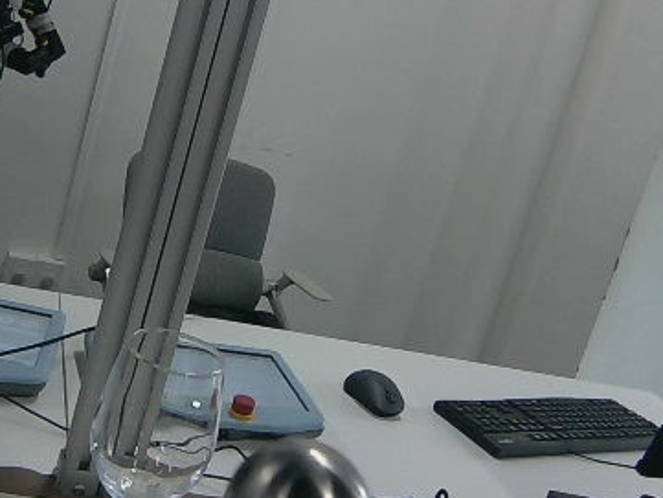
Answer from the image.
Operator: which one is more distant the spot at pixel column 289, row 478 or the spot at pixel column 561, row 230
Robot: The spot at pixel column 561, row 230.
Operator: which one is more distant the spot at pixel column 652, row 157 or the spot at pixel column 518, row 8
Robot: The spot at pixel column 518, row 8.
